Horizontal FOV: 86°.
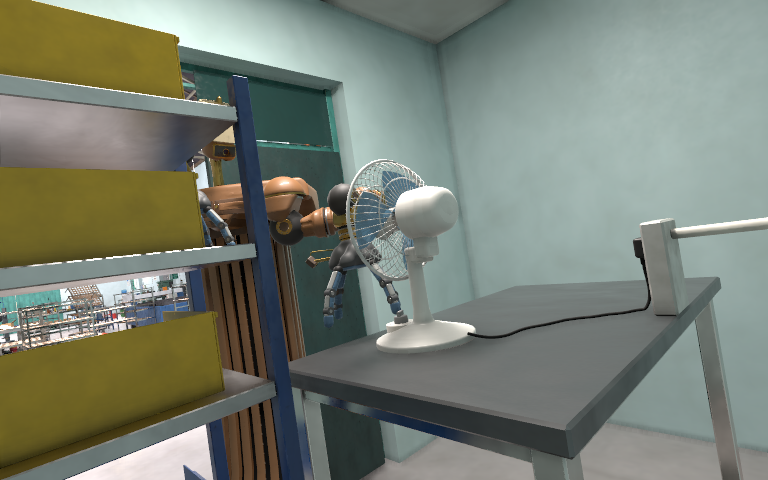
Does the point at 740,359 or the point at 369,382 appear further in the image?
the point at 740,359

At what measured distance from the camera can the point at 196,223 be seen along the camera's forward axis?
722mm

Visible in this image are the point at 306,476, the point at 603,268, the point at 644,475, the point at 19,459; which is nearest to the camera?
the point at 19,459

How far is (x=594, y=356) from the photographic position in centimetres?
60.8

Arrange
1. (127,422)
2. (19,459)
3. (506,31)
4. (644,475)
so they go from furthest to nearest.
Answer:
(506,31) > (644,475) > (127,422) > (19,459)

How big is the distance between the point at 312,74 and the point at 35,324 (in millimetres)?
7394

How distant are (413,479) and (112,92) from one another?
2492 mm

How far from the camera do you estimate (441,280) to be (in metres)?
3.12

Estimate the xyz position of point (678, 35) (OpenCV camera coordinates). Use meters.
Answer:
(1.632, -1.133, 2.279)

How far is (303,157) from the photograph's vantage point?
2479 millimetres

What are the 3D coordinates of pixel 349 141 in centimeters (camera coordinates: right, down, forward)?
(-22.5, -64.4, 268.7)

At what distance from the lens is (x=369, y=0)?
2.71 metres

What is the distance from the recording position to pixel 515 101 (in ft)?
9.82

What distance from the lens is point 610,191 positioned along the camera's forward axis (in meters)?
2.59

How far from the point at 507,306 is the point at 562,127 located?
2.08m

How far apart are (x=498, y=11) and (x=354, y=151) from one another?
155.1 centimetres

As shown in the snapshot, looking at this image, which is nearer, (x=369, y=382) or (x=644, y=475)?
(x=369, y=382)

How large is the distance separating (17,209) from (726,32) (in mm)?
2956

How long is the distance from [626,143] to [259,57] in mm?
2222

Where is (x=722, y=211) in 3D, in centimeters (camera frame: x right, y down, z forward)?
(182.0, -15.3, 221.1)

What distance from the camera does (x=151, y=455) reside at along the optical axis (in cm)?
331.6

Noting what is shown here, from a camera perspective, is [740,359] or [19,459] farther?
[740,359]

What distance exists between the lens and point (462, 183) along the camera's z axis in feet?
11.10
